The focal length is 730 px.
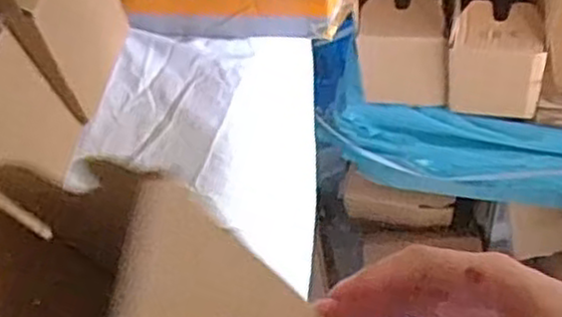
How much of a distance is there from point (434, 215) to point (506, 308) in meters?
0.707

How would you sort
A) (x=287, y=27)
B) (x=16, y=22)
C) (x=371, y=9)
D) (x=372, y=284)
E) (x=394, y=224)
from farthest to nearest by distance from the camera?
(x=394, y=224) > (x=371, y=9) > (x=287, y=27) > (x=16, y=22) > (x=372, y=284)

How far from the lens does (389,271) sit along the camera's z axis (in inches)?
12.80

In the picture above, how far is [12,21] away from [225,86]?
0.168 metres

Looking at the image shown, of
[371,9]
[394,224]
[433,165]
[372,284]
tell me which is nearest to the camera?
[372,284]

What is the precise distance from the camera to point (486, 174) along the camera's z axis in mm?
829

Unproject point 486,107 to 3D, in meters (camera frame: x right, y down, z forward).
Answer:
(0.228, -0.057, 0.787)

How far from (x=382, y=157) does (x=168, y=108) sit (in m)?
0.380

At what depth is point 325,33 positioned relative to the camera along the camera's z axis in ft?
1.896

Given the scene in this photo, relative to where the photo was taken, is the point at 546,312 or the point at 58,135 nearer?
the point at 546,312

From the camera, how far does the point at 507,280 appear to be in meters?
0.330

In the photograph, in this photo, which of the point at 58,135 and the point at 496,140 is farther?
the point at 496,140

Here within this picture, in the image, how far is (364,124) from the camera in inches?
34.08

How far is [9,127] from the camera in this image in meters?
0.587

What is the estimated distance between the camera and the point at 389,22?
73.2 centimetres

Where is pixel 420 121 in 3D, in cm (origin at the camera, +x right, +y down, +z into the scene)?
(16.1, -4.3, 82.8)

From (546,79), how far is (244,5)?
341mm

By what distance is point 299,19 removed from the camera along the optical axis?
0.573 meters

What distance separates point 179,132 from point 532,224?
612mm

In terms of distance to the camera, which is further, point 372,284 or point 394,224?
point 394,224

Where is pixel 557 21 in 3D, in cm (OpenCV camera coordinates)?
(29.1, -14.5, 74.4)

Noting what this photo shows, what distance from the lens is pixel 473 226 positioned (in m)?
1.057

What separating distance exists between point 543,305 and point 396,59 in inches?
18.08
